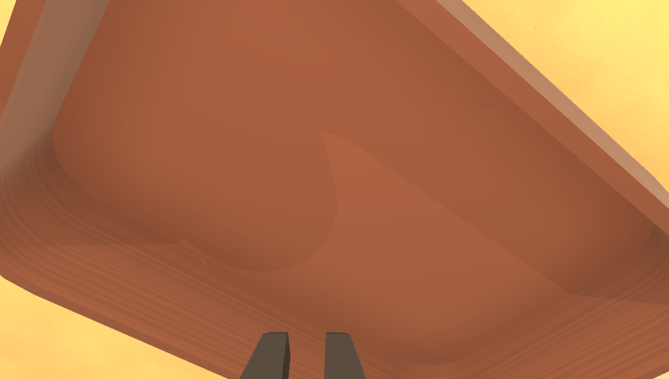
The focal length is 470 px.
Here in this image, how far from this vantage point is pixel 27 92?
143 mm

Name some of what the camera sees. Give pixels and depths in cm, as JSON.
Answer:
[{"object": "bin", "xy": [324, 190], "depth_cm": 21.0}]

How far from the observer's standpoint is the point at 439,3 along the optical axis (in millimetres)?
112

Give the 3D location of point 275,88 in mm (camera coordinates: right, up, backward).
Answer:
(-23, 39, -182)

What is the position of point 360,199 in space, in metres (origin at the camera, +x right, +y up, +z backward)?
(0.012, -0.004, -0.212)

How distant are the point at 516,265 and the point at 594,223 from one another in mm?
40

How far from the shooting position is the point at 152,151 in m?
0.201

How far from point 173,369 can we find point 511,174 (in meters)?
0.237

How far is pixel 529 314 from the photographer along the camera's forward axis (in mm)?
254

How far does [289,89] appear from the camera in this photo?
0.598 ft

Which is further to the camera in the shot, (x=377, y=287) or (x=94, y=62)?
(x=377, y=287)

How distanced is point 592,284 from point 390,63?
155 mm

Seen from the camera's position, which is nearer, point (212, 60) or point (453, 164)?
point (212, 60)

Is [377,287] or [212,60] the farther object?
[377,287]

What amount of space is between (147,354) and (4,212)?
0.496 ft

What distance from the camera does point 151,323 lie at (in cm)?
19.6

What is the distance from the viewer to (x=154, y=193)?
0.704 feet

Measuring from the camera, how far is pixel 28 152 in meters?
0.182
